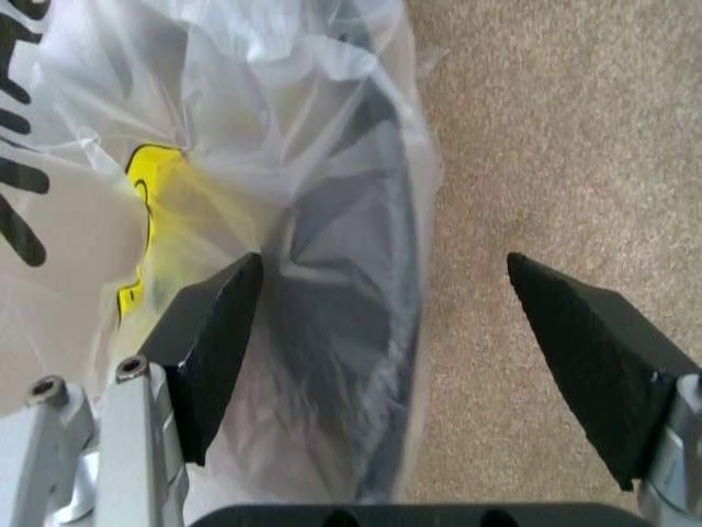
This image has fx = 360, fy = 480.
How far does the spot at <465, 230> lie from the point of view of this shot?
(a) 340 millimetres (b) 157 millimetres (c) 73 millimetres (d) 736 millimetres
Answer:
a
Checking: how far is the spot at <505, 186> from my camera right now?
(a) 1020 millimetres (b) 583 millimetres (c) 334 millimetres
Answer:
c
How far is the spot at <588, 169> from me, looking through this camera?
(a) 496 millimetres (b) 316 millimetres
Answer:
b
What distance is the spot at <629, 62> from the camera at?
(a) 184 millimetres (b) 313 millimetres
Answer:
b
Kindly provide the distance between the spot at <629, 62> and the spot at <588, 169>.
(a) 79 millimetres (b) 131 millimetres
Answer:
a
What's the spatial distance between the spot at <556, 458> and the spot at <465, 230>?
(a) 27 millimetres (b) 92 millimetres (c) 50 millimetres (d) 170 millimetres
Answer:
d
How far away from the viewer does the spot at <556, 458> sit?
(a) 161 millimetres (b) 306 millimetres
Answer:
b
